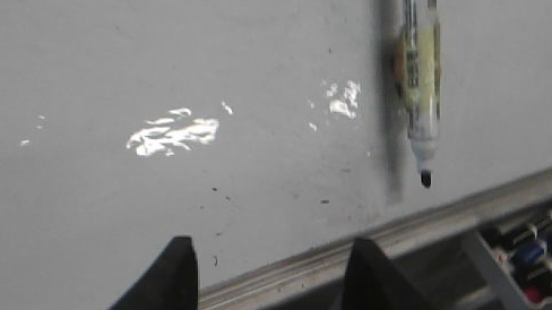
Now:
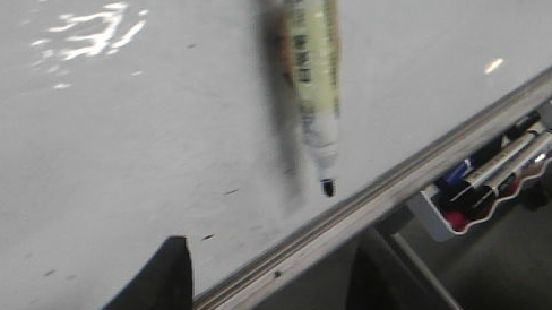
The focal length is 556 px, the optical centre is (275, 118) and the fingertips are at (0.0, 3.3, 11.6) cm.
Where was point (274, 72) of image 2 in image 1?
[386, 86]
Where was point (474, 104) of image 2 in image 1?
out of view
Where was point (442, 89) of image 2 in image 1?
[526, 134]
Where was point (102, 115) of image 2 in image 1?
[264, 83]
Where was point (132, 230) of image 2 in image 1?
[273, 176]
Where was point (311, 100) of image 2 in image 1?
[417, 101]
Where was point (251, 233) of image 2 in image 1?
[357, 210]
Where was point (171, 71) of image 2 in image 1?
[314, 65]
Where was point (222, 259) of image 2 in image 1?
[332, 224]
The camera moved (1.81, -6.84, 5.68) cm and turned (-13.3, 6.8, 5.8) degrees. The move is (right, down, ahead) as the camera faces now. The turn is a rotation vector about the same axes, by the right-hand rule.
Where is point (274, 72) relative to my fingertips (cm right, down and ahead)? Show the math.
In image 1: (386, 86)
Lens distortion: small
Without the rotation = (386, 86) rotated by (13.3, -6.8, -5.8) degrees = (311, -54)
Shift in y = -54 - 72 = -126 px
Pixels from centre = -54 - 118 = -172 px
Depth = (focal length · move down - pixels from centre · move ahead) / shift = (556 · (-6.84) - (-172) · 5.68) / (-126) = (-3803.04 - (-976.96)) / (-126) = -2826.08 / (-126) = 22.4 cm
Right of the camera = (x - centre x) · depth / focal length = (274 - 275) · 22.4 / 556 = 0.0 cm
Down from the camera = (y - centre y) · depth / focal length = (72 - 118) · 22.4 / 556 = -1.9 cm
From the fingertips = (right, down, depth) - fingertips = (0.0, -1.9, 22.4) - (0.0, 3.3, 11.6) = (0.0, -5.2, 10.8) cm
Would the fingertips close on that exact spot? no
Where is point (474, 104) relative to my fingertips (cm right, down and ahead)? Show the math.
In image 1: out of view, so can't triangulate
Depth by eye ≈ 31.0 cm
Right of the camera = (x - centre x) · depth / focal length = (474 - 275) · 31.0 / 556 = 11.1 cm
Down from the camera = (y - centre y) · depth / focal length = (104 - 118) · 31.0 / 556 = -0.8 cm
From the fingertips = (right, down, depth) - fingertips = (11.1, -0.8, 31.0) - (0.0, 3.3, 11.6) = (11.1, -4.1, 19.4) cm
Would the fingertips close on that exact spot? no
